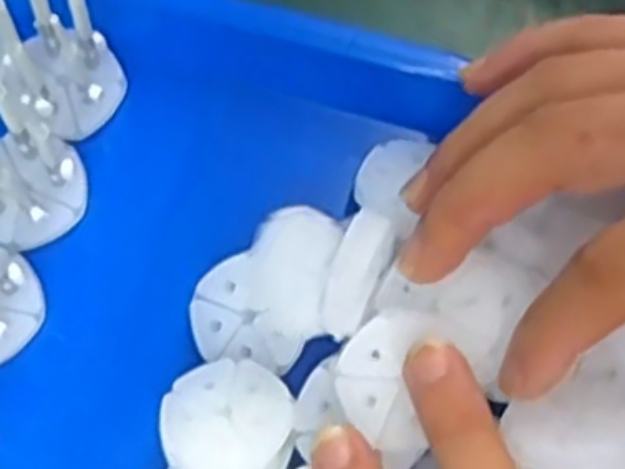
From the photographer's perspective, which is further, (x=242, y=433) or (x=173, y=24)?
(x=173, y=24)

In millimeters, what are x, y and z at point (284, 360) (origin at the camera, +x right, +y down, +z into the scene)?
(-9, 38, 298)

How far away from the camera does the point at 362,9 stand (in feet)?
1.20

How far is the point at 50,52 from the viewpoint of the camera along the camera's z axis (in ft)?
1.08

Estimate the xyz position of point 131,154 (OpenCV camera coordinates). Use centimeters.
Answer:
(-6.2, -2.7, 33.8)

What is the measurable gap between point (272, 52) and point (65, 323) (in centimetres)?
11.5

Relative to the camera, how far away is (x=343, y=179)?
0.34 metres

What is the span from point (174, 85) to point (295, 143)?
0.05m

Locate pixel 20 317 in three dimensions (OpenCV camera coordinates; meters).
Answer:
(-0.091, 0.026, 0.308)

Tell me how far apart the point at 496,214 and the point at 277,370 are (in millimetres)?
84

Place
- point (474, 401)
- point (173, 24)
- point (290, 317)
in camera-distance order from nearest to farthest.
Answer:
point (474, 401)
point (290, 317)
point (173, 24)

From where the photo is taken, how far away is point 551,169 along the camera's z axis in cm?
25.4

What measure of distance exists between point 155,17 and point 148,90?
2.4 centimetres

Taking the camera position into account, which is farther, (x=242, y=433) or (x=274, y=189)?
(x=274, y=189)

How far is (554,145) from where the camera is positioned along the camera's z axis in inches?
9.94

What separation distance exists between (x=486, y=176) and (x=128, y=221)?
0.14 m

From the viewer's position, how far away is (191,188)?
0.34 meters

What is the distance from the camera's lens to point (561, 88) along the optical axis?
0.27 metres

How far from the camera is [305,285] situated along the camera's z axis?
29.5 centimetres

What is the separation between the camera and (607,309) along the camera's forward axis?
0.806 ft

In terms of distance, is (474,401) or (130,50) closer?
(474,401)

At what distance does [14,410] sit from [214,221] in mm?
92

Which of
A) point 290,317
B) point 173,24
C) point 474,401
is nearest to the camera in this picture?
point 474,401
